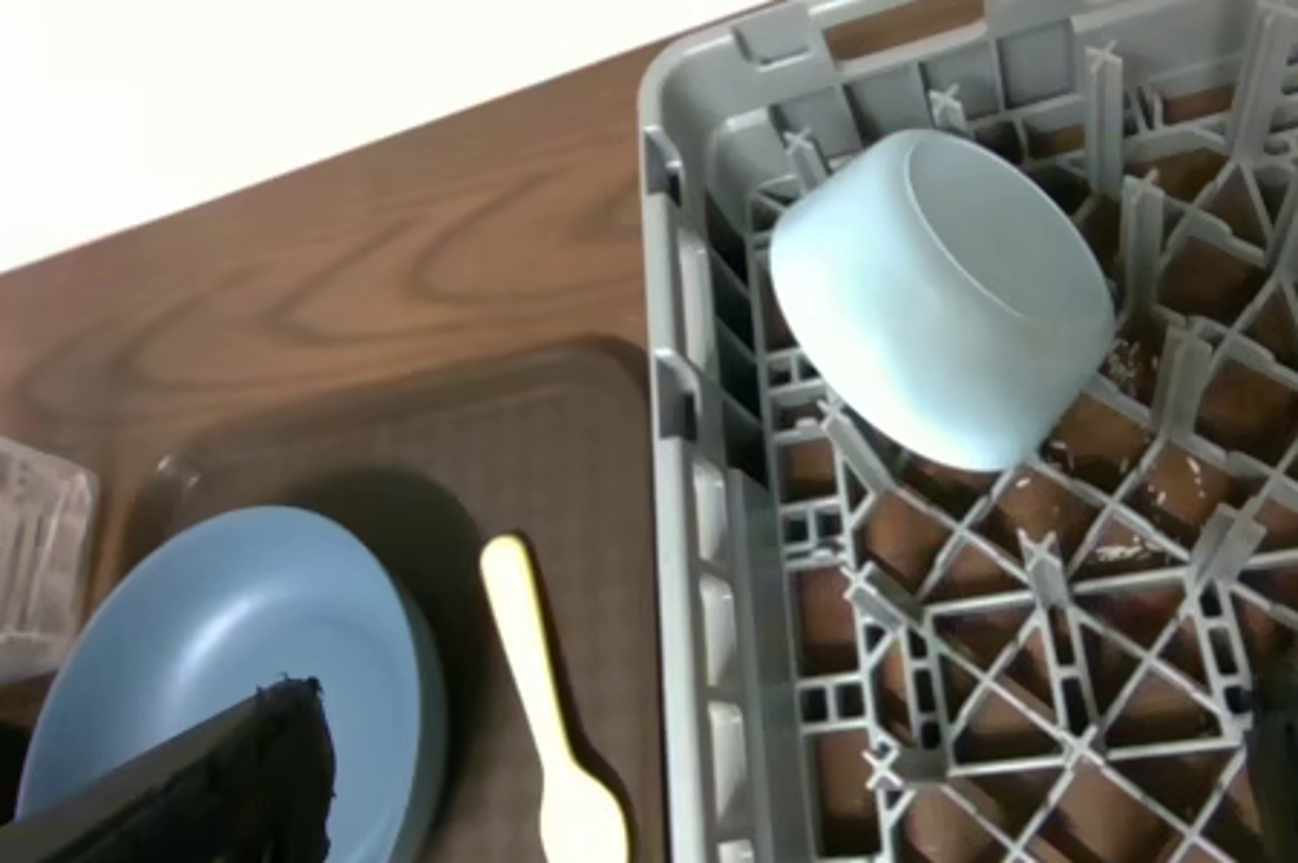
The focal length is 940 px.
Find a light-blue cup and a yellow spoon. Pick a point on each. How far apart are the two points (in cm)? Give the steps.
Light-blue cup: pixel (942, 294), depth ≈ 28.1 cm
Yellow spoon: pixel (579, 821), depth ≈ 35.6 cm
Difference in the image plane ≈ 22.8 cm
Depth difference = 35.6 − 28.1 = 7.5 cm
Total distance = √(difference in the image plane² + depth difference²) = √(22.8² + 7.5²) = 24.0 cm
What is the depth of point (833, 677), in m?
0.34
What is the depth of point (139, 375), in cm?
53.9
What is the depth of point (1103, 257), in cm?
37.2
